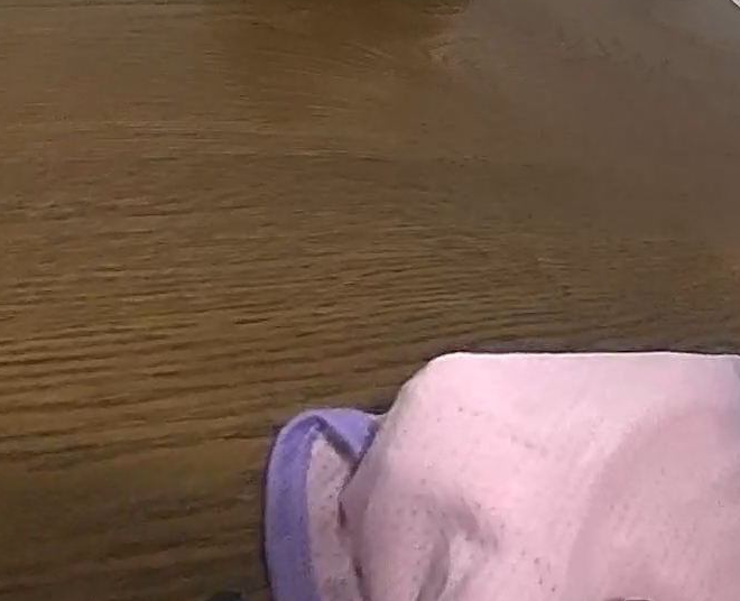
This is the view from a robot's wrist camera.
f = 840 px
Input: How far is it from the folded pink garment near [571, 541] over to point [498, 46]?
Output: Approx. 11 inches.
Input: How far is it from point [739, 16] over to point [91, 414]?
Output: Approx. 22 inches.
Input: How far is it from point [684, 520] over to point [490, 419]?
Output: Approx. 2 inches.
Input: Depth reading at the folded pink garment near [571, 541]?
Output: Approx. 6 inches.
